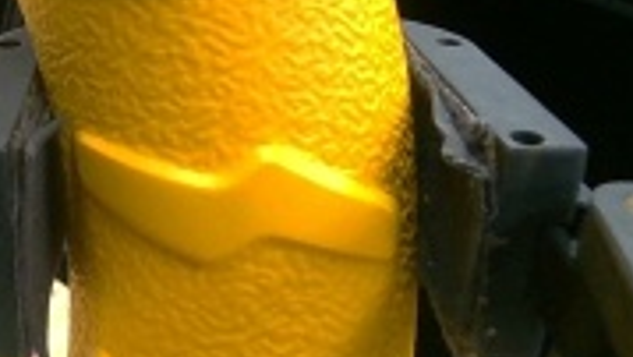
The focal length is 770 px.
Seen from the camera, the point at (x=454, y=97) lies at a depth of 93 millimetres.
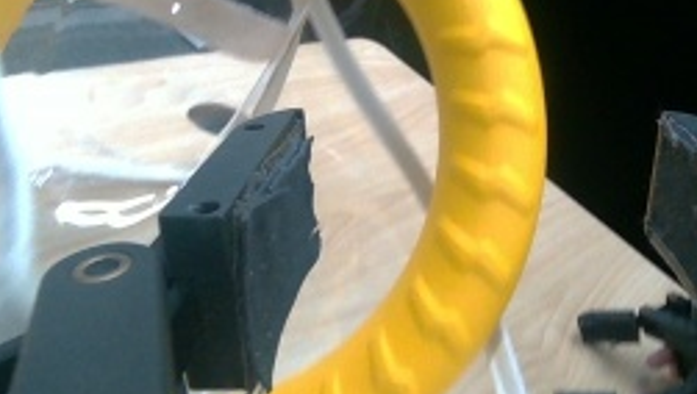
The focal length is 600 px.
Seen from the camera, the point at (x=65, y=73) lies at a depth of 481 millimetres.
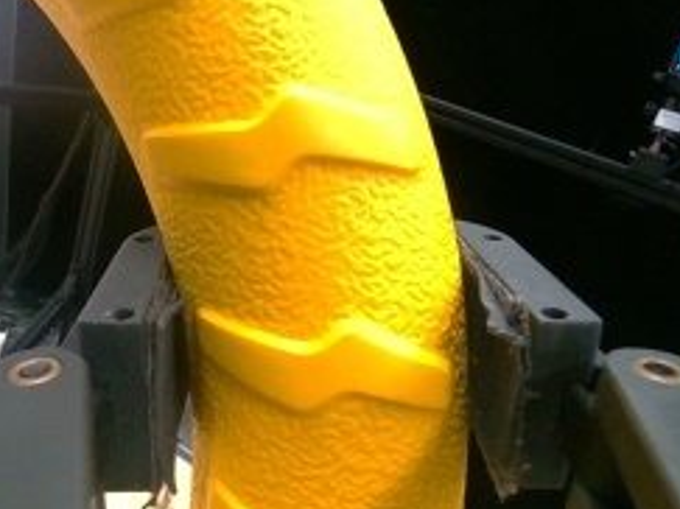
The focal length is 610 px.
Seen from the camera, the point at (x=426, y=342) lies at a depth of 86 millimetres.
